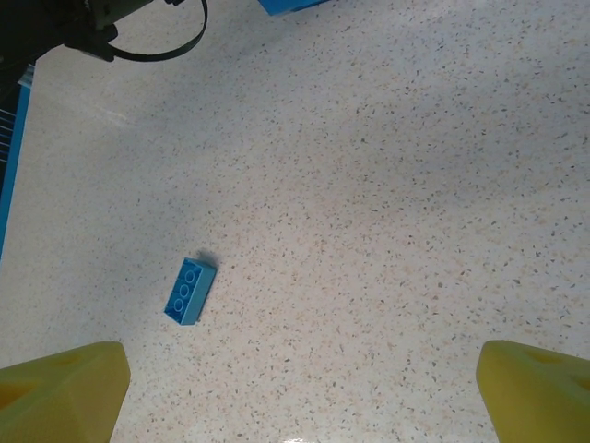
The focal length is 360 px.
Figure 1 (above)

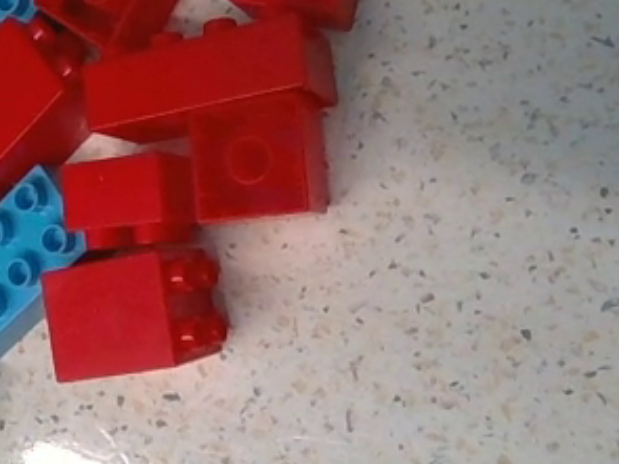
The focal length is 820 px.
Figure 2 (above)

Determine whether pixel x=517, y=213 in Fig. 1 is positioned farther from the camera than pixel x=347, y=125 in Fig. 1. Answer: no
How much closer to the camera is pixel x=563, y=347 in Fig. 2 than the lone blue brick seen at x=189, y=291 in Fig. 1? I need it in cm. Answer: 15.3 cm
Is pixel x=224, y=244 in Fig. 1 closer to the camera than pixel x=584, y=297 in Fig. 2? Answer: no
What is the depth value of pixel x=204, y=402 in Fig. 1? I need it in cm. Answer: 36.0 cm
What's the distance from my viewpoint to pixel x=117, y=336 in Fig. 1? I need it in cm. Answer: 44.9 cm
